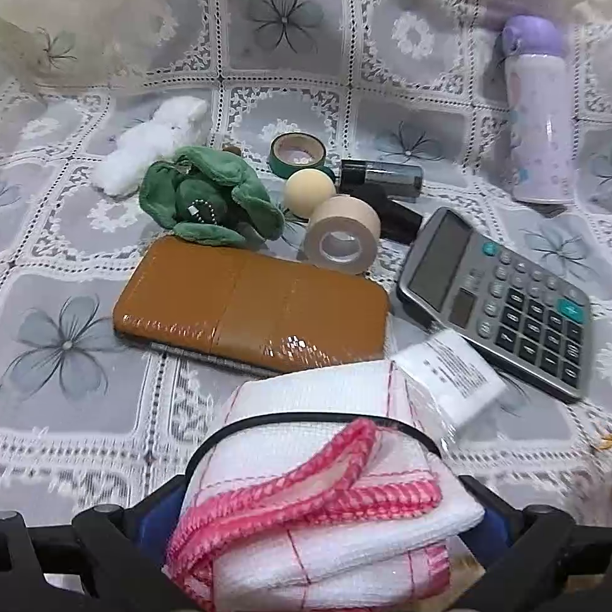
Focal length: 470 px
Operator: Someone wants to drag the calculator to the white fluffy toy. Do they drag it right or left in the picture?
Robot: left
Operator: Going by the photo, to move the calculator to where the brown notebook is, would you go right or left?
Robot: left
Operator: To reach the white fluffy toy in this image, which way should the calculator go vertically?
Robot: up
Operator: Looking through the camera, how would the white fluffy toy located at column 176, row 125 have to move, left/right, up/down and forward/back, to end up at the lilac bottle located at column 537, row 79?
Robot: right by 31.0 cm, up by 7.2 cm and forward by 1.5 cm
